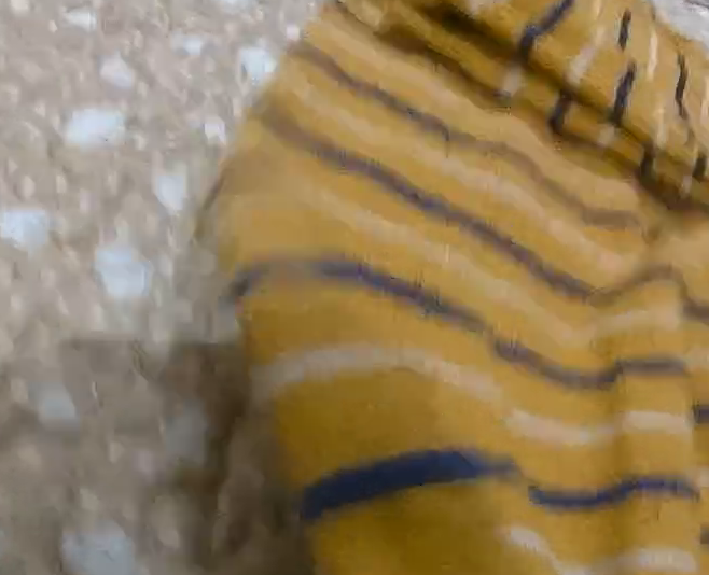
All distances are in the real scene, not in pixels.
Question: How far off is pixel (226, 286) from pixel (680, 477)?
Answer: They're about 11.6 centimeters apart.

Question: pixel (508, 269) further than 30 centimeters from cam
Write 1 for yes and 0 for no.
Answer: 0

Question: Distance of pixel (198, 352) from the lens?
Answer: Its depth is about 13.3 centimeters.

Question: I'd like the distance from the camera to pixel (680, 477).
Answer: 14.1 centimeters, roughly.

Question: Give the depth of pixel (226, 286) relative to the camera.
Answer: Depth: 14.7 centimeters.

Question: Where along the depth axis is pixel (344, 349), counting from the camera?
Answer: The depth is 11.3 centimeters.

